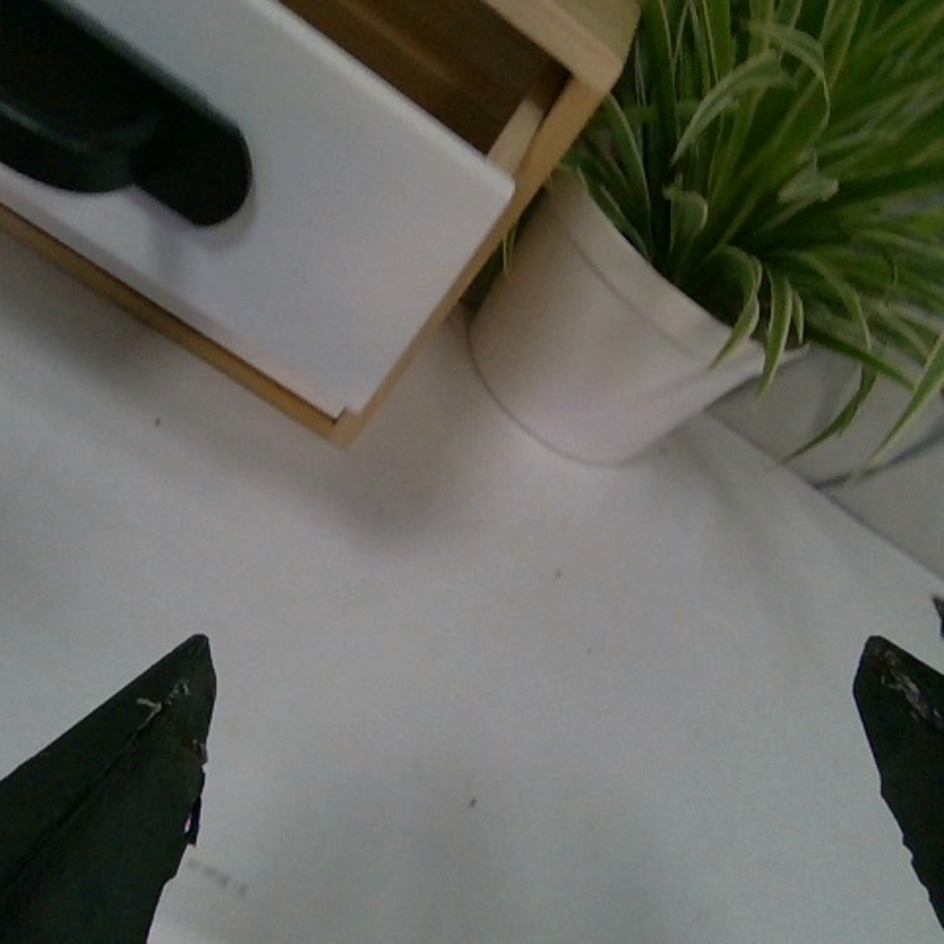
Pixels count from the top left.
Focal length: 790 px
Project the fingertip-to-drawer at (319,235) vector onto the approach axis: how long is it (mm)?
121 mm

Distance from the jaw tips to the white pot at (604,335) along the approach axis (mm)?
322 mm

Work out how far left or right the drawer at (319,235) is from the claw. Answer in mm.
42 mm to the left

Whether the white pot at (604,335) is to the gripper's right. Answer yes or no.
yes

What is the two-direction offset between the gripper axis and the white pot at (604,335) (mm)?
69 mm to the right, 71 mm down

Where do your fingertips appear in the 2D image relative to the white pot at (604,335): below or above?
below

